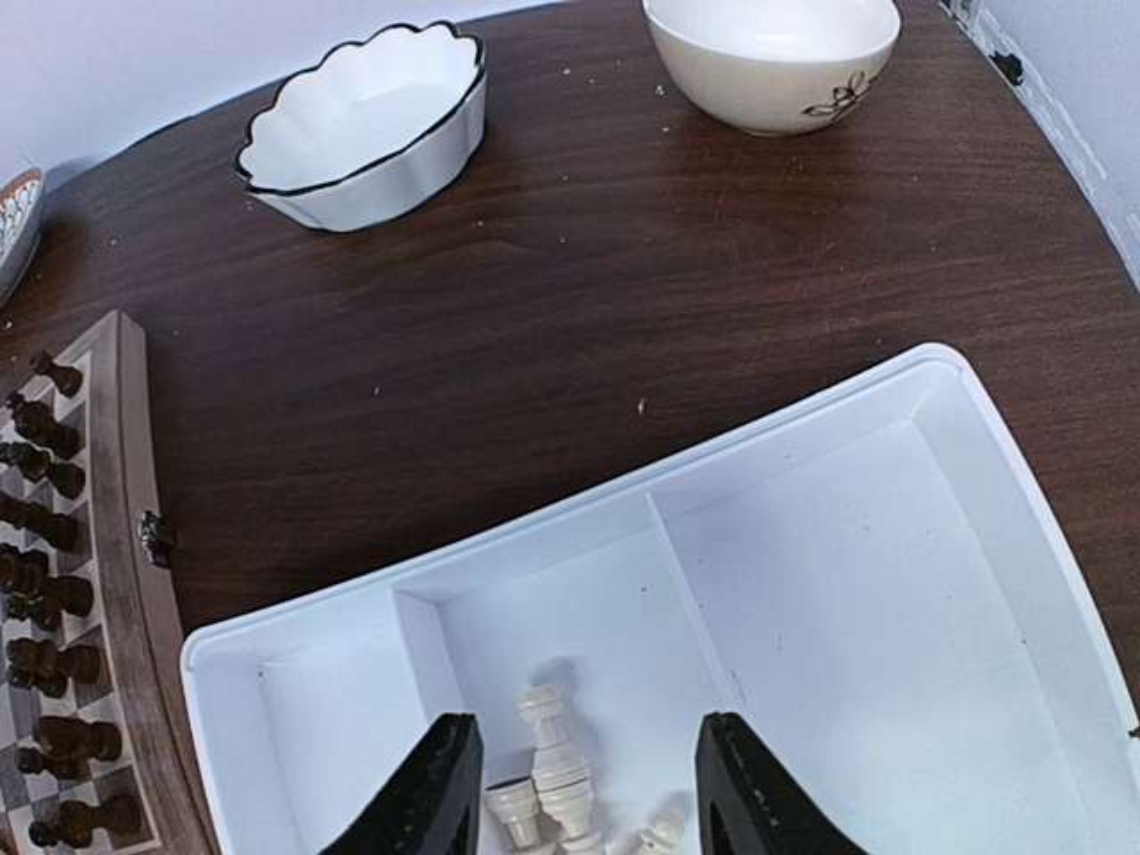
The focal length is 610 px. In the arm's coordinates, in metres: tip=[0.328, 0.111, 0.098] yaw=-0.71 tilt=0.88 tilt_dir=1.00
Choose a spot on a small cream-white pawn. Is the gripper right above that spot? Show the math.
Small cream-white pawn: pixel (667, 829)
Spot straight below the gripper: (638, 723)
Offset right in the picture ~ 0.008 m
Offset up in the picture ~ -0.034 m
Picture right, in the arm's axes = (cos(yaw), sin(yaw)) = (cos(-0.71), sin(-0.71)) = (0.758, -0.652)
Picture up, in the arm's axes = (-sin(yaw), cos(yaw)) = (0.652, 0.758)
Move = offset right * picture right + offset up * picture up = 0.008 * (0.758, -0.652) + (-0.034) * (0.652, 0.758) = (-0.016, -0.031) m
Target = tip + move = (0.328, 0.111) + (-0.016, -0.031) = (0.312, 0.080) m
Length of the move = sqrt((-0.016)**2 + (-0.031)**2) = 0.035 m
Lined up (within 0.02 m)? 0.035 >= 0.02, so no
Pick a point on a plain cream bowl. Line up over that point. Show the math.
Plain cream bowl: pixel (773, 66)
Spot straight below the gripper: (638, 723)
Offset right in the picture ~ 0.074 m
Offset up in the picture ~ 0.221 m
Picture right, in the arm's axes = (cos(yaw), sin(yaw)) = (cos(-0.71), sin(-0.71)) = (0.758, -0.652)
Picture up, in the arm's axes = (-sin(yaw), cos(yaw)) = (0.652, 0.758)
Move = offset right * picture right + offset up * picture up = 0.074 * (0.758, -0.652) + 0.221 * (0.652, 0.758) = (0.200, 0.119) m
Target = tip + move = (0.328, 0.111) + (0.200, 0.119) = (0.528, 0.230) m
Length of the move = sqrt(0.200**2 + 0.119**2) = 0.233 m
Lined up already (within 0.02 m)? 0.233 >= 0.02, so no
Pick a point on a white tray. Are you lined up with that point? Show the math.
White tray: pixel (848, 574)
Spot straight below the gripper: (638, 723)
Offset right in the picture ~ 0.070 m
Offset up in the picture ~ 0.042 m
Picture right, in the arm's axes = (cos(yaw), sin(yaw)) = (cos(-0.71), sin(-0.71)) = (0.758, -0.652)
Picture up, in the arm's axes = (-sin(yaw), cos(yaw)) = (0.652, 0.758)
Move = offset right * picture right + offset up * picture up = 0.070 * (0.758, -0.652) + 0.042 * (0.652, 0.758) = (0.080, -0.014) m
Target = tip + move = (0.328, 0.111) + (0.080, -0.014) = (0.408, 0.097) m
Length of the move = sqrt(0.080**2 + (-0.014)**2) = 0.081 m
Lined up (within 0.02 m)? 0.081 >= 0.02, so no
